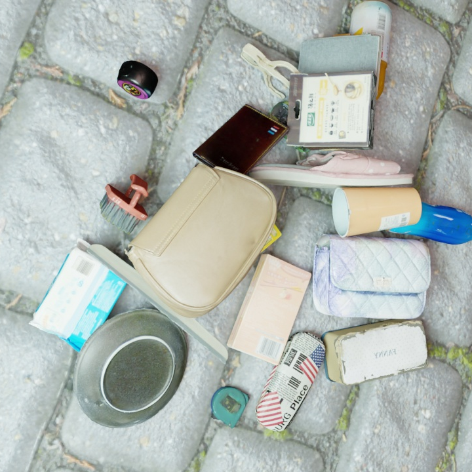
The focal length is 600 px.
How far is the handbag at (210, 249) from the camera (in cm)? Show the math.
Edges: (260, 182), (161, 300)
Real span: about 20.7 cm
Span in the image = sqrt((260 - 161)^2 + (300 - 182)^2) = 154 px
Distance from the camera = focal length * real span / span in the image = 600 * 20.7 / 154 = 80.6 cm
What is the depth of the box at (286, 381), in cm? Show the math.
Edges: (314, 335), (265, 428)
Real span: about 16.6 cm
Span in the image = sqrt((314 - 265)^2 + (428 - 335)^2) = 105 px
Distance from the camera = focal length * real span / span in the image = 600 * 16.6 / 105 = 94.9 cm
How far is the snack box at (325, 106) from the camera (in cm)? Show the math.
Edges: (288, 109), (373, 109)
Real span: about 13.1 cm
Span in the image = 373 - 288 = 85 px
Distance from the camera = focal length * real span / span in the image = 600 * 13.1 / 85 = 92.5 cm
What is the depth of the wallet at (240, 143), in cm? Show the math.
Edges: (212, 168), (266, 115)
Real span: about 11.6 cm
Span in the image = sqrt((266 - 212)^2 + (168 - 115)^2) = 76 px
Distance from the camera = focal length * real span / span in the image = 600 * 11.6 / 76 = 91.6 cm
